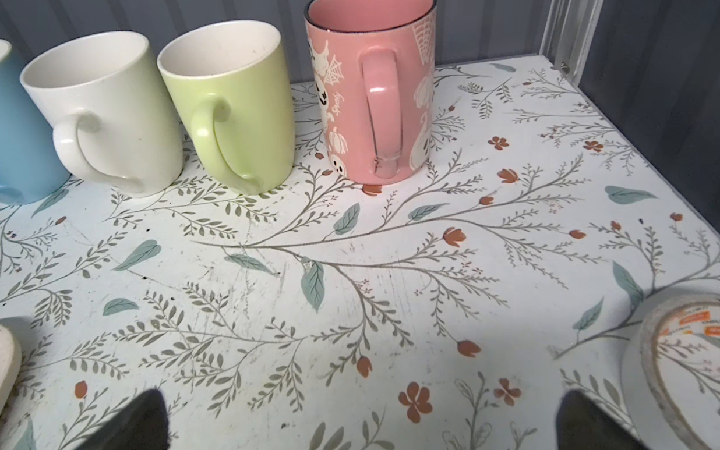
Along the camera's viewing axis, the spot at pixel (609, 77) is 37cm out.
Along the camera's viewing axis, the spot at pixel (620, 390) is 20cm out.
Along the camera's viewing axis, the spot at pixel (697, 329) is 20cm out.
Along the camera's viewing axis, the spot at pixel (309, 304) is 24cm out.
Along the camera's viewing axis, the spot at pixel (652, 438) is 17cm out.
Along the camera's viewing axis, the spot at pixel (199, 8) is 39cm out.
